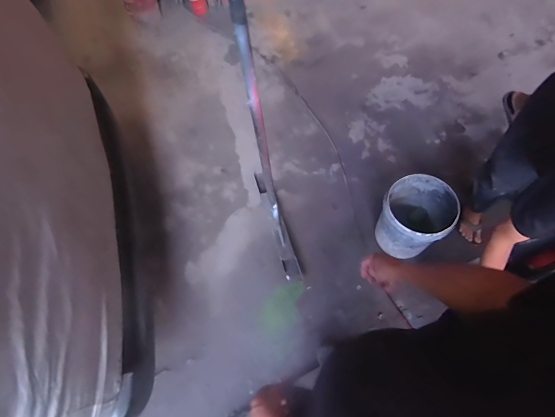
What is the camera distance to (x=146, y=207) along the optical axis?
1.597 meters

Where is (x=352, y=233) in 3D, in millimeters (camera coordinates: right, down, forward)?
(396, 133, 1635)

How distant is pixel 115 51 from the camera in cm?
224.6

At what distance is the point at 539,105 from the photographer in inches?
35.84

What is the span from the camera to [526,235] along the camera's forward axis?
2.807 feet

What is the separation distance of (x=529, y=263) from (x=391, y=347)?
0.785m

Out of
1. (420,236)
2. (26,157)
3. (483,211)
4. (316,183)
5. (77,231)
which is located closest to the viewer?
(26,157)

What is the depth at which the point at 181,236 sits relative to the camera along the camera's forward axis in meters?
1.642

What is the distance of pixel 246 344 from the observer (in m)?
1.544

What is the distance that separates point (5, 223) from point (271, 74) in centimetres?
160.7

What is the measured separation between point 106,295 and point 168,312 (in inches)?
22.68

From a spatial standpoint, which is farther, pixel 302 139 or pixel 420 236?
pixel 302 139

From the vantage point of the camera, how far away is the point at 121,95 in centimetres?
180.9

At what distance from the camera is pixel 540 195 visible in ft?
2.662

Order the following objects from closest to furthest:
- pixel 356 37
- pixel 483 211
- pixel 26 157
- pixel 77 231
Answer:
pixel 26 157 → pixel 77 231 → pixel 483 211 → pixel 356 37

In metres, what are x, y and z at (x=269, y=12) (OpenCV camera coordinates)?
(-0.053, -1.378, 2.181)

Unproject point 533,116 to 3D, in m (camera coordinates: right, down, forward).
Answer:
(0.779, -0.278, 0.942)

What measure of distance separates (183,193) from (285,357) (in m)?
1.026

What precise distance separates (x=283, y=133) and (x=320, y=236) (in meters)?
0.651

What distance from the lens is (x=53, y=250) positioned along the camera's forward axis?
78.0cm

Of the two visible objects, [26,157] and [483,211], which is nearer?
[26,157]

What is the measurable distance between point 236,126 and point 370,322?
1347mm

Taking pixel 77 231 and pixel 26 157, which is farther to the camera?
pixel 77 231
